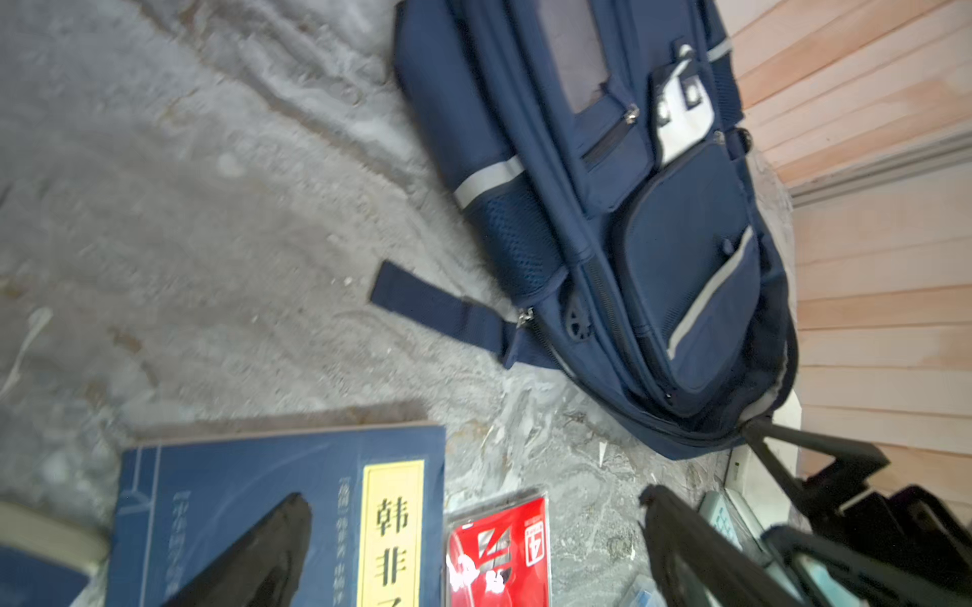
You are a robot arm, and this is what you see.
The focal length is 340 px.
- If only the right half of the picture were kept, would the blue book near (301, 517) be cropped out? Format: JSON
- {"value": "yes"}
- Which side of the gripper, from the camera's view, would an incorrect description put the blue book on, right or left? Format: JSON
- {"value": "right"}
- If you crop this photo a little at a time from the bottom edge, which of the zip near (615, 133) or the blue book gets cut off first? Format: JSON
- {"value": "the blue book"}
